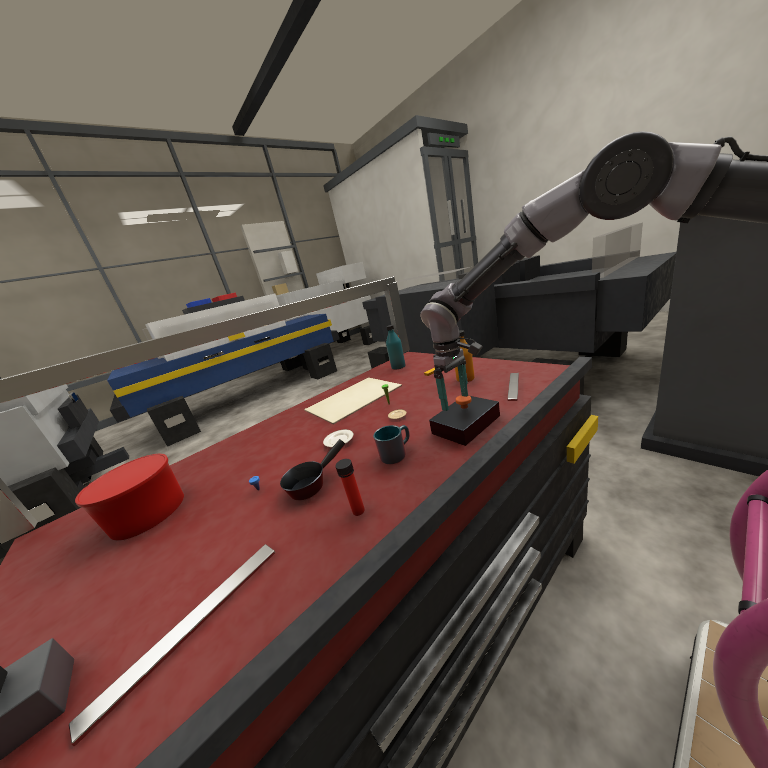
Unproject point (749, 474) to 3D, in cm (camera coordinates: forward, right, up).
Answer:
(146.5, 182.8, -45.3)

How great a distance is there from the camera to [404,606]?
0.57 m

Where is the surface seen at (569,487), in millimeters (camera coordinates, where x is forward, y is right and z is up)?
(1058, 670, -374)

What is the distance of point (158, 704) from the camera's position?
0.40 meters

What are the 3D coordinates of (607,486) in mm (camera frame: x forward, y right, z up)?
(1583, 1208, -554)

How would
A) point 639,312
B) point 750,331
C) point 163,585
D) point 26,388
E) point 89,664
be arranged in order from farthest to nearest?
point 639,312, point 750,331, point 26,388, point 163,585, point 89,664

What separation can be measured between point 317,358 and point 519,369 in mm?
3592

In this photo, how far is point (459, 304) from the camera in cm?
67.7

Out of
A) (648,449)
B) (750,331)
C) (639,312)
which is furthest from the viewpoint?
(639,312)

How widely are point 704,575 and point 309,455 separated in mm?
1556

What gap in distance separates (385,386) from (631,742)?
1.22 metres

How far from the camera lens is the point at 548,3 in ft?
11.86

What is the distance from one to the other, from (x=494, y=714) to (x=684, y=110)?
545.2cm

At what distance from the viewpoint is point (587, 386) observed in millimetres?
2586

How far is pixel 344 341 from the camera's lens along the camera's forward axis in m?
6.58

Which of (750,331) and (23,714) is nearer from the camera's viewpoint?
(23,714)

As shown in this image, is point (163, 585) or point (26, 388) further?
point (26, 388)

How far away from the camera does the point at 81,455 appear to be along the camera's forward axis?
2140 mm

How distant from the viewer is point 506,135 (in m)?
4.47

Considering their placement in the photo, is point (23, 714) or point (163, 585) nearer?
point (23, 714)

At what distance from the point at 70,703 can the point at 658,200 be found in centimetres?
112.9

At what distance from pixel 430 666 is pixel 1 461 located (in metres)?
2.83

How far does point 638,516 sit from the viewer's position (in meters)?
1.39
